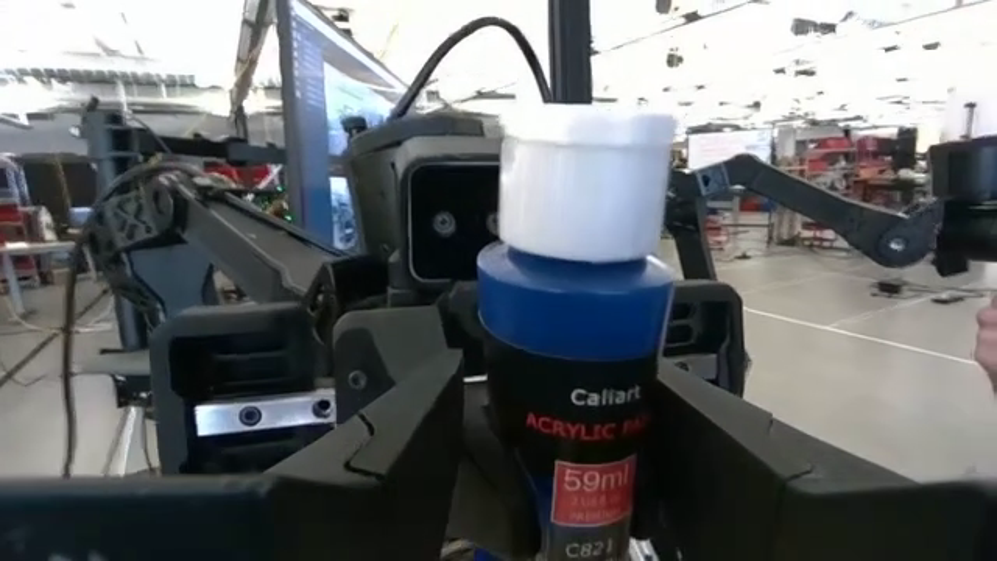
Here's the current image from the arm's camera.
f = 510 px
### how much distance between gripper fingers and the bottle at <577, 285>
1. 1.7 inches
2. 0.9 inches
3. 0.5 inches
1.

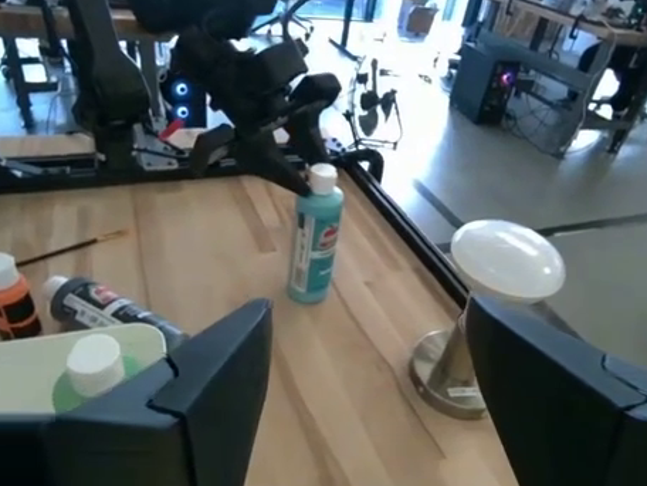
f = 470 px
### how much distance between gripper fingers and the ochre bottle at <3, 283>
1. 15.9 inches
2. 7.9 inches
1.

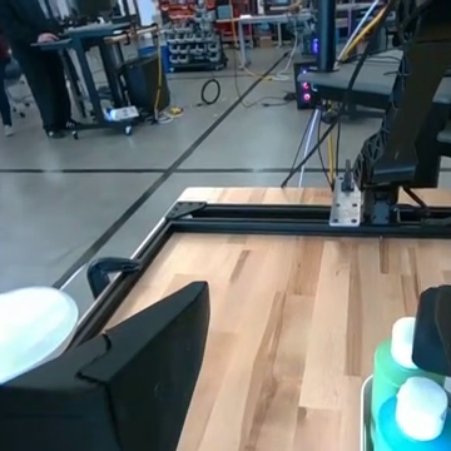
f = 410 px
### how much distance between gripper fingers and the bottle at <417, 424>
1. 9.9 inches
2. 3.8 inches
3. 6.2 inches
3.

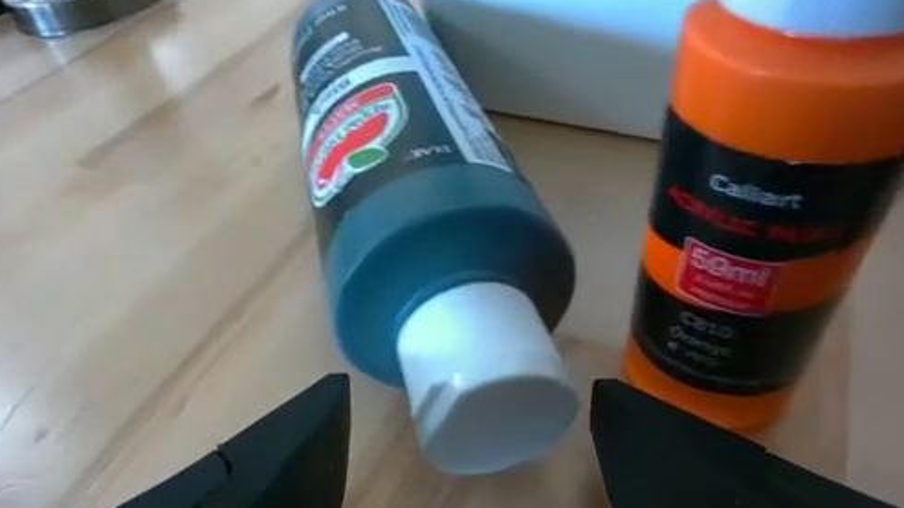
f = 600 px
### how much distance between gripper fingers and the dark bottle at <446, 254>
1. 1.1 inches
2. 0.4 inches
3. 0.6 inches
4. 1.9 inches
1.

